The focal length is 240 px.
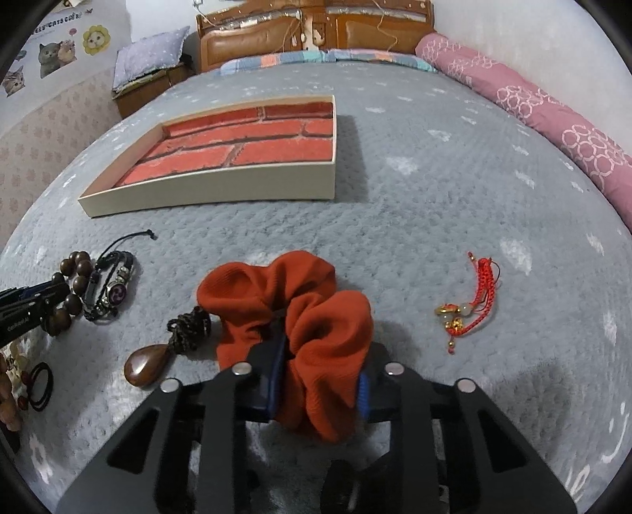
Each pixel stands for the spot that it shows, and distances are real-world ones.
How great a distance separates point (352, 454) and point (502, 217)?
0.22 m

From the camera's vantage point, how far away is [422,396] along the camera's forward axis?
0.200ft

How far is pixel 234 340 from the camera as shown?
4.33 inches

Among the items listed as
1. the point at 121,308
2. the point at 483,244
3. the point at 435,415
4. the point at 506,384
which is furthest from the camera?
the point at 483,244

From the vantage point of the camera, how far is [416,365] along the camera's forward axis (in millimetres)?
112

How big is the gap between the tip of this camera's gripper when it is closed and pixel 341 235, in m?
0.07

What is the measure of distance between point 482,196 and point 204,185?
26.4cm

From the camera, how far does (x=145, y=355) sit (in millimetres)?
111

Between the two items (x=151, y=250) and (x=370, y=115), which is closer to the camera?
(x=151, y=250)

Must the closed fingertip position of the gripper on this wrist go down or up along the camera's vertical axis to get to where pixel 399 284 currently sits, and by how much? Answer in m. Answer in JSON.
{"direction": "up", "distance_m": 0.021}

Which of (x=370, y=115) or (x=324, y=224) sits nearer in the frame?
(x=324, y=224)

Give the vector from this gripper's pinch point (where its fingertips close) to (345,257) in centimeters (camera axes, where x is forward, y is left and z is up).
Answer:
(3.2, -1.8, 3.8)

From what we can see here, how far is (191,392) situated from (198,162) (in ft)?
0.91

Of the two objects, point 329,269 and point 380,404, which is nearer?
point 380,404

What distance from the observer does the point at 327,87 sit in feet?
1.69

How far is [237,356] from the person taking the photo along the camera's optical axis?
4.06 inches

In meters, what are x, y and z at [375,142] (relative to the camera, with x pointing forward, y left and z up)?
(0.270, -0.072, 0.143)

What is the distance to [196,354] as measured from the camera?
121mm

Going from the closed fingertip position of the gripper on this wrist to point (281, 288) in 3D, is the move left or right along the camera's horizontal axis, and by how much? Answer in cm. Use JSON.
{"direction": "left", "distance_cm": 1.8}

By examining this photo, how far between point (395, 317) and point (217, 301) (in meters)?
0.10

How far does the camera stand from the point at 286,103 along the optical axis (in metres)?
0.33

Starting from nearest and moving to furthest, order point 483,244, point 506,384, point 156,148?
1. point 506,384
2. point 483,244
3. point 156,148

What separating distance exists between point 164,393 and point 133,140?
60.9cm

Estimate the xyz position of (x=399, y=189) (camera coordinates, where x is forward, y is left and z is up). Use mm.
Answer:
(206, -75, 63)

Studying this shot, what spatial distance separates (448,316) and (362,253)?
0.230 feet

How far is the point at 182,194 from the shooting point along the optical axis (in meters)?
0.20

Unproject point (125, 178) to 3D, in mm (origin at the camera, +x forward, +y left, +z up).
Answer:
(267, 287, 121)
